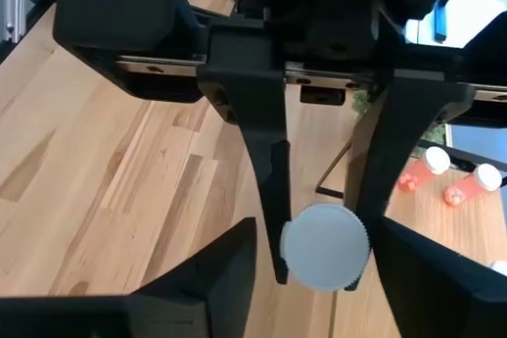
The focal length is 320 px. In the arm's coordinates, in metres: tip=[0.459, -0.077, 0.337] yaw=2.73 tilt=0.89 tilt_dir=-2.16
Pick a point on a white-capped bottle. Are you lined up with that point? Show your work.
White-capped bottle: pixel (325, 247)
Spot straight below the gripper: (320, 228)
Gap right in the image ~ 0.001 m
Gap up in the image ~ -0.007 m
Image right, in the arm's axes = (cos(yaw), sin(yaw)) = (cos(2.73), sin(2.73)) = (-0.916, 0.400)
Image up, in the arm's axes = (-sin(yaw), cos(yaw)) = (-0.400, -0.916)
Move = gap right * image right + gap up * image up = 0.001 * (-0.916, 0.400) + (-0.007) * (-0.400, -0.916) = (0.002, 0.007) m
Target = tip + move = (0.459, -0.077) + (0.002, 0.007) = (0.461, -0.070) m
Distance to move = sqrt(0.002**2 + 0.007**2) = 0.007 m
Lined up (within 0.02 m)? 0.007 < 0.02, so yes
